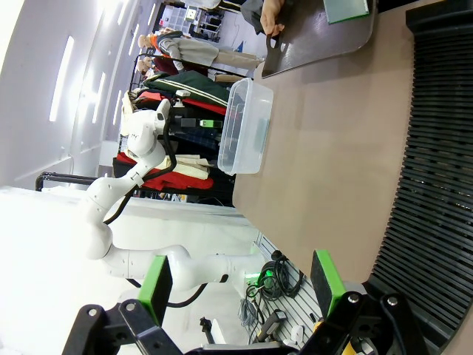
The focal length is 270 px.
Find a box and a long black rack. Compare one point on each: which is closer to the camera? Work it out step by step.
Box: at (244, 136), depth ≈ 82.0 cm
Long black rack: at (436, 148), depth ≈ 29.8 cm
Depths: 29.8 < 82.0
Answer: long black rack
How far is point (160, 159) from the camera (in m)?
0.909
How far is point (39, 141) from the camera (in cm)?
236.1
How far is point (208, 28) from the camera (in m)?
5.368
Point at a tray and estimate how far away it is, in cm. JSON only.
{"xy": [325, 38], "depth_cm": 49.4}
